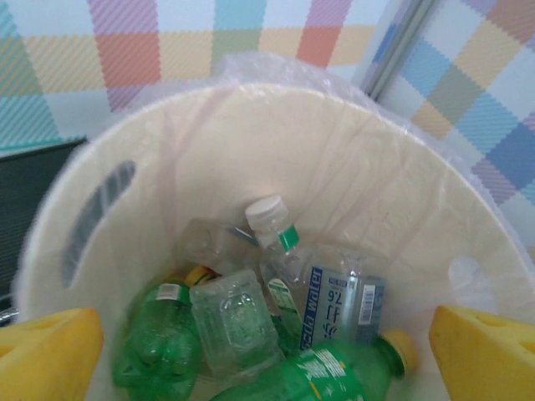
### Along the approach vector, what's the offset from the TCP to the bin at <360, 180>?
about 19.9 cm

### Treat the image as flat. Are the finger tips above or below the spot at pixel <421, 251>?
below

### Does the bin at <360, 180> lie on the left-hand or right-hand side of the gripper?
right

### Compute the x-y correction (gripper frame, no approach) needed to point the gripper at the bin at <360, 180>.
right: 8.6 cm, down: 3.8 cm

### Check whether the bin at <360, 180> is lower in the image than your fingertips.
no

